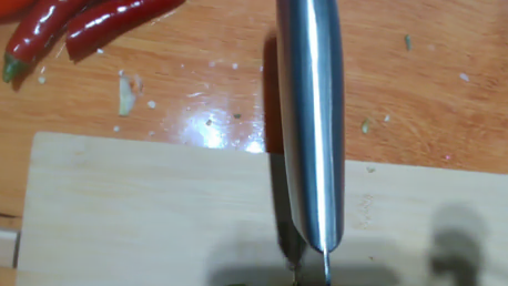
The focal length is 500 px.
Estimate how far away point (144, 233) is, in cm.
25.9
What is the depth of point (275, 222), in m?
0.260
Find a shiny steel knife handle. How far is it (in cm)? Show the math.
Position in the image: (312, 88)
Endpoints: (283, 128), (343, 125)
Size in the image = sqrt((343 - 283)^2 + (128 - 125)^2) = 60 px
Actual size: about 2.1 cm
Depth = focal length * actual size / size in the image = 500 * 2.1 / 60 = 17.5 cm
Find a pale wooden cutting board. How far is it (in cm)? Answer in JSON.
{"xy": [149, 226], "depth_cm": 25.9}
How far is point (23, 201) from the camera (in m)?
0.279
